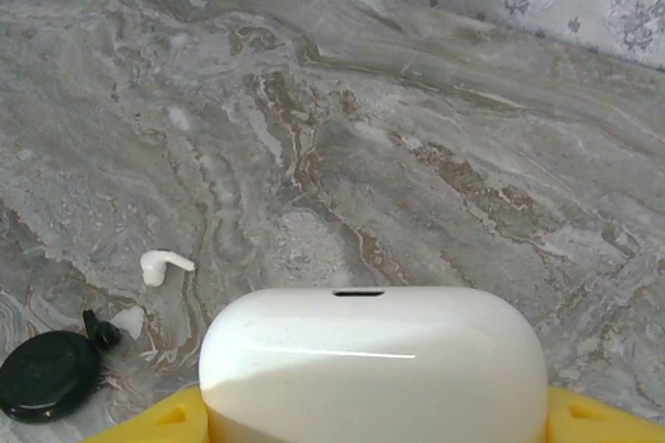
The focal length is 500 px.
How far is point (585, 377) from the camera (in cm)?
28.2
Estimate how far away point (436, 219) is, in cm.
34.6
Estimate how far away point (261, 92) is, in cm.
42.1
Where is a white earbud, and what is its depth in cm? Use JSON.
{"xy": [154, 261], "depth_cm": 30.4}
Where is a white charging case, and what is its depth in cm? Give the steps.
Position in the image: (384, 407)
Edges: (209, 411), (545, 411)
Size in pixels = 545 − 209 = 336 px
True size ≈ 5.3 cm
Distance = focal length × true size ÷ size in pixels = 500 × 5.3 ÷ 336 = 7.9 cm
